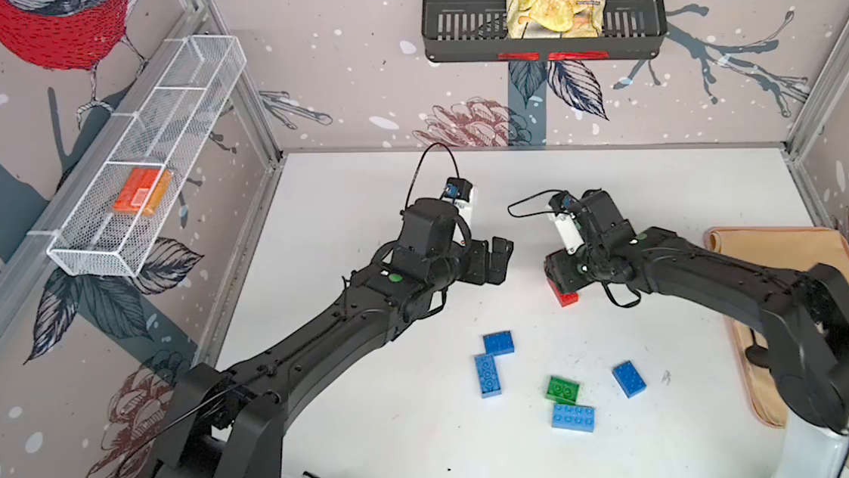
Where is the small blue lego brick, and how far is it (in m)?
(500, 343), 0.915 m
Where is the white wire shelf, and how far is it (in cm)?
(109, 231), 70.8 cm
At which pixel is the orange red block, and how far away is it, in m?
(141, 192), 0.724 m
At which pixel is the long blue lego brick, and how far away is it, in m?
(489, 386), 0.880 m
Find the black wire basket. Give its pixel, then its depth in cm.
(458, 20), 96.3 cm
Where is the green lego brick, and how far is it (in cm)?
(563, 391), 87.5 cm
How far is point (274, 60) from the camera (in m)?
1.100
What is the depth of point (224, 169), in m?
1.113
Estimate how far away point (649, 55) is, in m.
0.930
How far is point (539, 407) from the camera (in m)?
0.870
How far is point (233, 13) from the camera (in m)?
1.025
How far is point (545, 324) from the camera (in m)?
0.969
